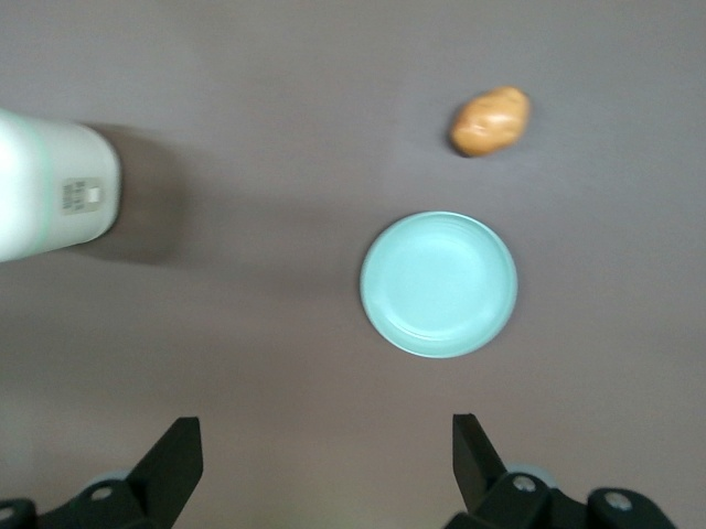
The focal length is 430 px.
The width across the potato works out to 0.067 meters.
The object referred to as the potato is roughly 0.096 meters long.
